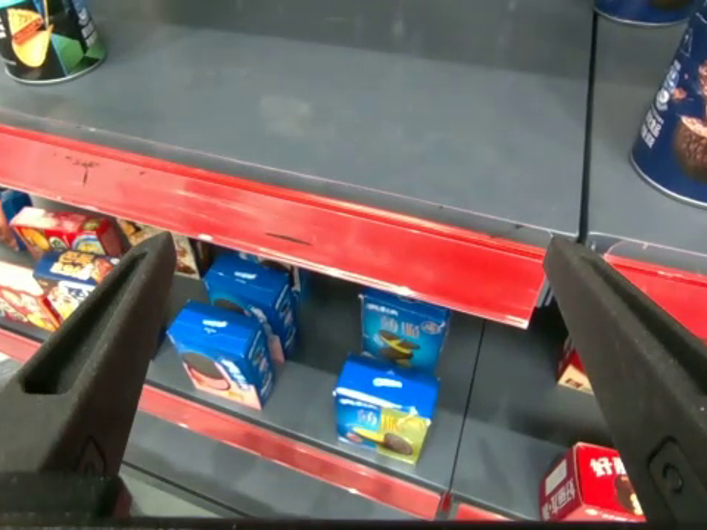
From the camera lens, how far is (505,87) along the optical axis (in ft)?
0.985

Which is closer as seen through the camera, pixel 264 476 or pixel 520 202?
pixel 520 202

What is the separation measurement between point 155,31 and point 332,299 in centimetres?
42.1

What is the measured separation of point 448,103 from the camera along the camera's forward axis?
0.291m

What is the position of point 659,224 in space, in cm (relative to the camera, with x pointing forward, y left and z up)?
(22.6, -13.7, 1.8)

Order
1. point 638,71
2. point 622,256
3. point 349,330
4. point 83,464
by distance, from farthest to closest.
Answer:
1. point 349,330
2. point 638,71
3. point 622,256
4. point 83,464

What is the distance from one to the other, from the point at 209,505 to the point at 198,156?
0.714 m

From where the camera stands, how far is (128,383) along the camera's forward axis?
91mm

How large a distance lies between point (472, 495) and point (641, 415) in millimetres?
509

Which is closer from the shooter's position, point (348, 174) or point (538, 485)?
point (348, 174)

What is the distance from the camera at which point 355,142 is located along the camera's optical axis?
0.888ft

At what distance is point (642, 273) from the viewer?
0.704ft

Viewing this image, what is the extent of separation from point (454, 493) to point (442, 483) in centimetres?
1.6

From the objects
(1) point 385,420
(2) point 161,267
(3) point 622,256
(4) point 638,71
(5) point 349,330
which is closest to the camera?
(2) point 161,267

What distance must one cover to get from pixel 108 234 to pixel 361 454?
1.510ft

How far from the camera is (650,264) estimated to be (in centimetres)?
21.6

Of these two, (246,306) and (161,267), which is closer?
(161,267)

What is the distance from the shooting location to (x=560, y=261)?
0.388 feet

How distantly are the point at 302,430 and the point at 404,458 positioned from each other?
124mm

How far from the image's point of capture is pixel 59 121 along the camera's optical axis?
286 mm

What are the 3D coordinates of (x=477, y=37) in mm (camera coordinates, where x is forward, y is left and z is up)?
(340, -85, 158)

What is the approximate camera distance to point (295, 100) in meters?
0.297

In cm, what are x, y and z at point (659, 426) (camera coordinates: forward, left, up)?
(8.4, -5.1, -2.7)
